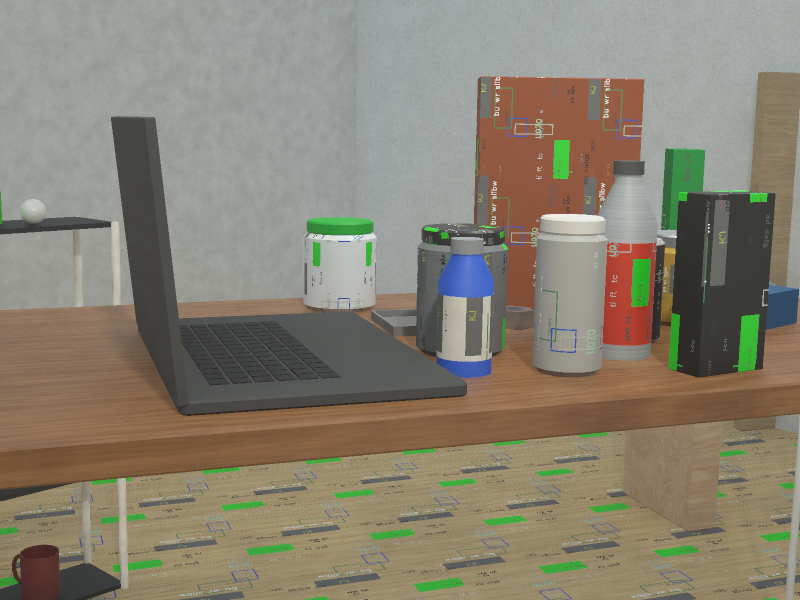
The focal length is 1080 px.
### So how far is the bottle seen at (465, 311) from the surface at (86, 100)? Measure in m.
about 3.89 metres

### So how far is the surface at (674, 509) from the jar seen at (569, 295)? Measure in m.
about 2.36 metres

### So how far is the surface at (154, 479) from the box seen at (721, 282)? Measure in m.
about 2.77 metres

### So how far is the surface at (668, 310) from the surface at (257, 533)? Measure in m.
about 2.03 metres

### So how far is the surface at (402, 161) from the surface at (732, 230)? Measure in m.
about 4.49 metres

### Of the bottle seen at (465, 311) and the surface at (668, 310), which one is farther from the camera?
the surface at (668, 310)

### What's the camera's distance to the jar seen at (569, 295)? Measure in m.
about 0.97 metres

